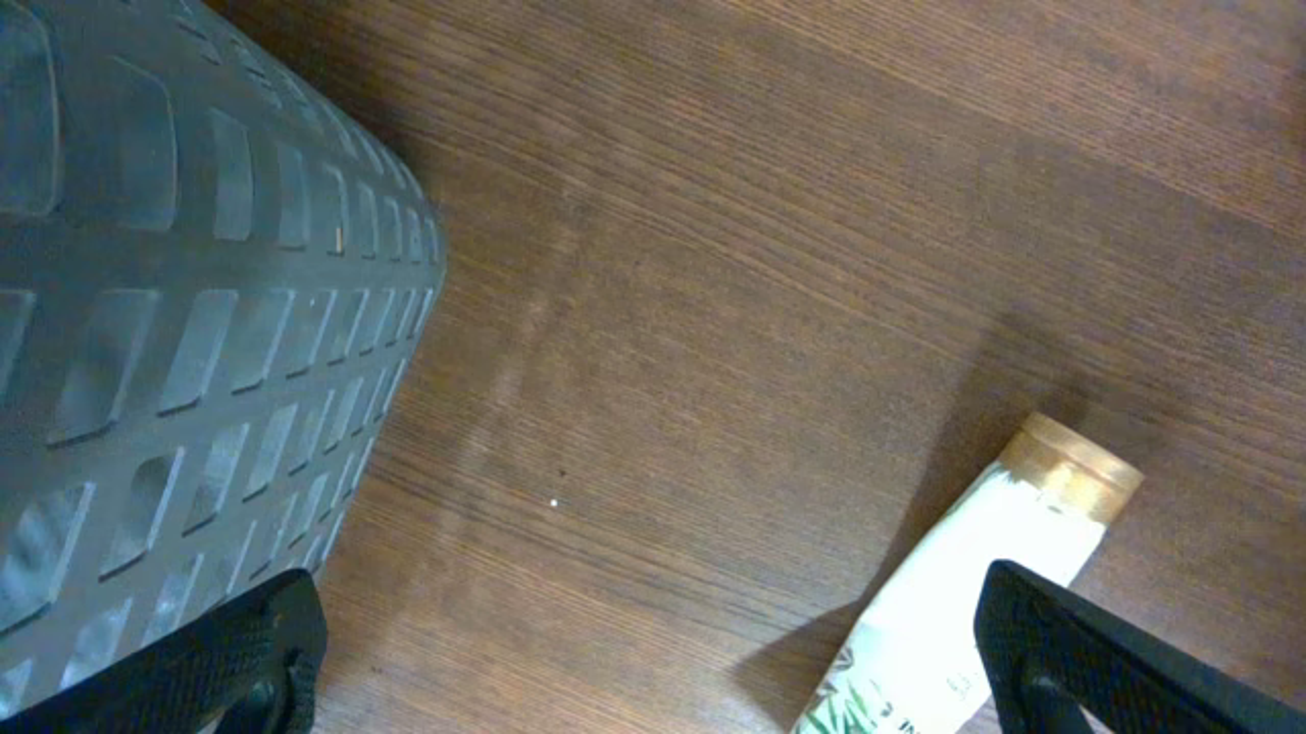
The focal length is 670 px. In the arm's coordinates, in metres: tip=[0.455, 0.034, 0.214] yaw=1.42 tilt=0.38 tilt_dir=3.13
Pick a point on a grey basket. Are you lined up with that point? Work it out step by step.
Grey basket: at (225, 247)
Where the gripper would land: (679, 403)
Gap right in the picture ~ -0.084 m
Gap up in the picture ~ 0.053 m
Picture right, in the arm's axes = (cos(yaw), sin(yaw)) = (cos(1.42), sin(1.42)) = (0.150, 0.989)
Picture up, in the arm's axes = (-sin(yaw), cos(yaw)) = (-0.989, 0.150)
Move = gap right * picture right + gap up * picture up = -0.084 * (0.150, 0.989) + 0.053 * (-0.989, 0.150) = (-0.065, -0.075) m
Goal = tip + move = (0.455, 0.034) + (-0.065, -0.075) = (0.390, -0.041) m
Distance to move = sqrt((-0.065)**2 + (-0.075)**2) = 0.099 m
Lined up (within 0.02 m)? 0.099 >= 0.02, so no
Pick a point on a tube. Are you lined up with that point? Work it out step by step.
Tube: at (905, 684)
Where the gripper would land: (679, 403)
Gap right in the picture ~ 0.102 m
Gap up in the picture ~ -0.119 m
Picture right, in the arm's axes = (cos(yaw), sin(yaw)) = (cos(1.42), sin(1.42)) = (0.150, 0.989)
Picture up, in the arm's axes = (-sin(yaw), cos(yaw)) = (-0.989, 0.150)
Move = gap right * picture right + gap up * picture up = 0.102 * (0.150, 0.989) + (-0.119) * (-0.989, 0.150) = (0.133, 0.083) m
Goal = tip + move = (0.455, 0.034) + (0.133, 0.083) = (0.588, 0.117) m
Distance to move = sqrt(0.133**2 + 0.083**2) = 0.157 m
Lined up (within 0.02 m)? 0.157 >= 0.02, so no
